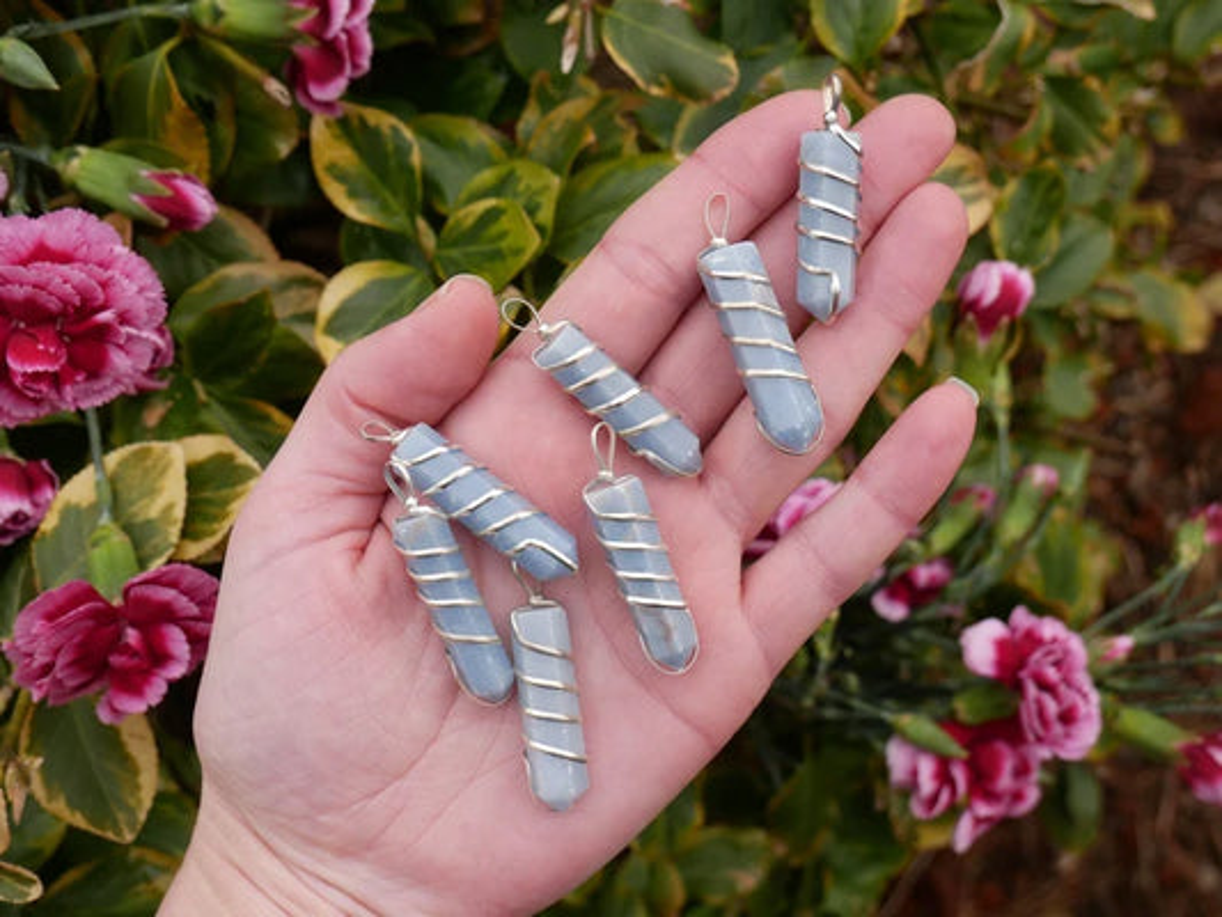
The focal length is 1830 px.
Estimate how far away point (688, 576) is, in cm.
37.2
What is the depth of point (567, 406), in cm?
37.6
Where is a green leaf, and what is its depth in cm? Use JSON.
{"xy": [134, 512], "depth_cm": 36.4}
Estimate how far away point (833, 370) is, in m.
0.373
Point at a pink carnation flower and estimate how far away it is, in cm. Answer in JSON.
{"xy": [968, 778], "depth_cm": 38.5}
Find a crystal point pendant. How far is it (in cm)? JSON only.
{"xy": [828, 212], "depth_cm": 36.4}
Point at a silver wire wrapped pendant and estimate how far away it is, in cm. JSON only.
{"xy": [760, 342], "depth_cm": 36.6}
